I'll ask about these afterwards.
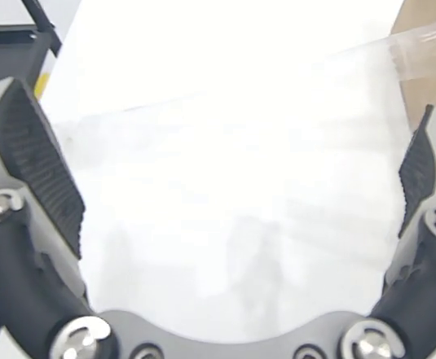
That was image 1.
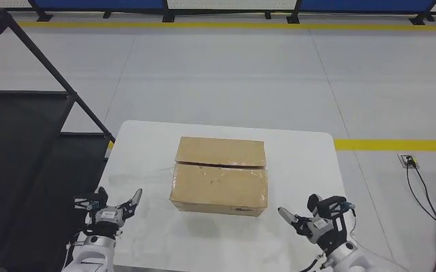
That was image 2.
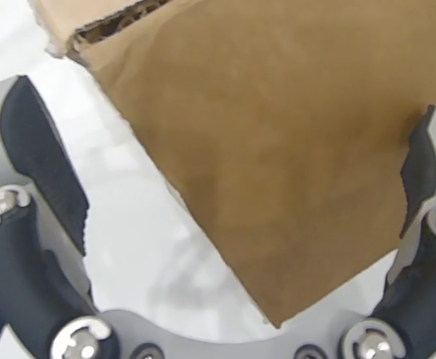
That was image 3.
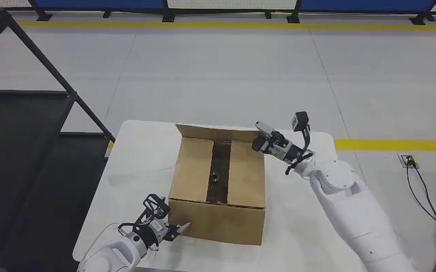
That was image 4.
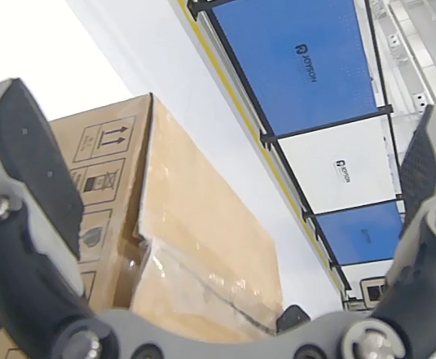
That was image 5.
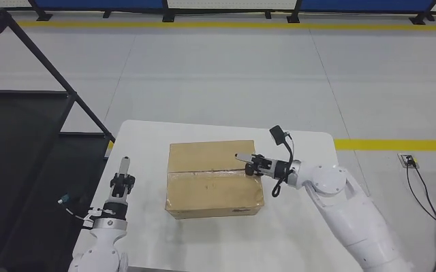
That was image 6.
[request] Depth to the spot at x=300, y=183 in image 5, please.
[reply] about 395.5 cm
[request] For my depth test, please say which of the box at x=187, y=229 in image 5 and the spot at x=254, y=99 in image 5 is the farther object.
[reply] the spot at x=254, y=99 in image 5
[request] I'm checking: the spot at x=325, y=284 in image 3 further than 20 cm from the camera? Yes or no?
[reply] no
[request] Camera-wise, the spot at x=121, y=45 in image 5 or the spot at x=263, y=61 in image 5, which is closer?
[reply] the spot at x=121, y=45 in image 5
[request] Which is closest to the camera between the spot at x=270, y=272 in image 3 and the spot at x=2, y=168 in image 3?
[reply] the spot at x=2, y=168 in image 3
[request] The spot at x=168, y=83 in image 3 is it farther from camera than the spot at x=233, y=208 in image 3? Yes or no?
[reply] no
